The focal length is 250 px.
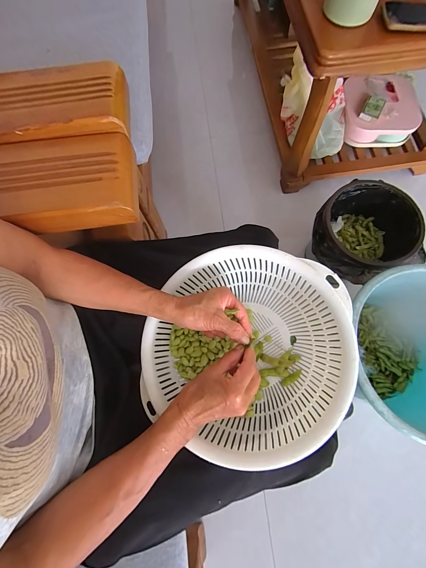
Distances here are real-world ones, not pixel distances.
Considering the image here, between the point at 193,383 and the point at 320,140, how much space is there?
0.841 m

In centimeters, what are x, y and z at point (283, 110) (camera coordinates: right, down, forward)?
(24.0, -58.7, 83.5)

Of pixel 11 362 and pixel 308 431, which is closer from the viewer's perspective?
pixel 11 362

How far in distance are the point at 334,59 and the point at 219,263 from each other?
0.509 m

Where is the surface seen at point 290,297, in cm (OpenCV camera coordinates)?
(12.1, 2.1, 38.5)

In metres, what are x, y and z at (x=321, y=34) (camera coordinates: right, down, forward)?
(0.243, -0.558, 0.547)

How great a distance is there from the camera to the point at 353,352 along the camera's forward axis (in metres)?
0.285

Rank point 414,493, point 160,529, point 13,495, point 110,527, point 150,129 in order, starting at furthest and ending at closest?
1. point 414,493
2. point 150,129
3. point 160,529
4. point 110,527
5. point 13,495

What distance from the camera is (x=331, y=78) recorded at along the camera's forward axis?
1.771ft

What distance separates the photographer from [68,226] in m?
0.314

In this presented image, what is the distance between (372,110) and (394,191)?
367mm

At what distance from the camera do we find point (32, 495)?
0.199 meters

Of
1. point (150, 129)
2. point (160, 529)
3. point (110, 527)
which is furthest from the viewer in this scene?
point (150, 129)

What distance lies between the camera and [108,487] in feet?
0.821

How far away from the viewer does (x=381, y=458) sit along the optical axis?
661 millimetres

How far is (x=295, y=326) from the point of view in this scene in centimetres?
38.5

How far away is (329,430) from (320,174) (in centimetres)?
83.7

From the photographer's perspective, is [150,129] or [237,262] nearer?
[237,262]

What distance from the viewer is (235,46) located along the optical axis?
1.303 m

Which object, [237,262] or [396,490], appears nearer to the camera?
[237,262]

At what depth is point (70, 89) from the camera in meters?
0.322

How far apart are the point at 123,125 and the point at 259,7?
1474 mm

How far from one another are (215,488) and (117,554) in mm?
126
